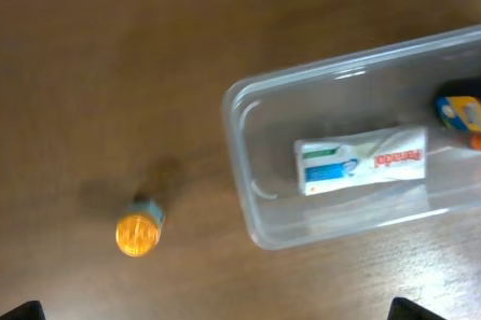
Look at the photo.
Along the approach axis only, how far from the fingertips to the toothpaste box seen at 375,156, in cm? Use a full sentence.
The approach depth from the fingertips to the toothpaste box seen at 375,156 is about 23.8 centimetres.
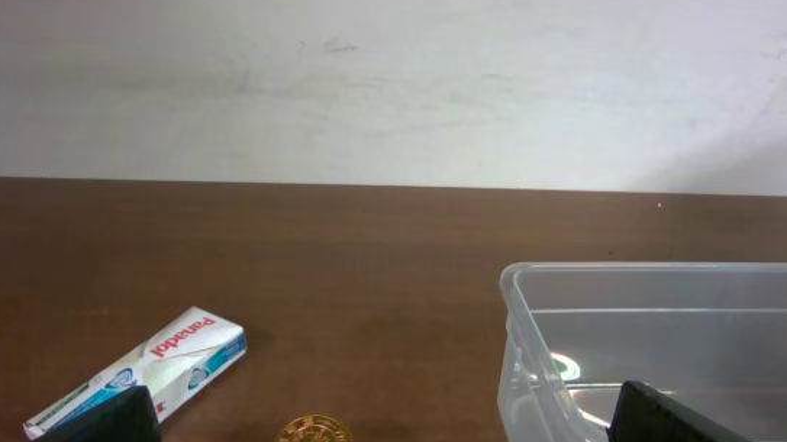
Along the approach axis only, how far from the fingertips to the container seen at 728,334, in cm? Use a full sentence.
The approach depth from the fingertips to the container seen at 728,334 is about 18.5 centimetres.
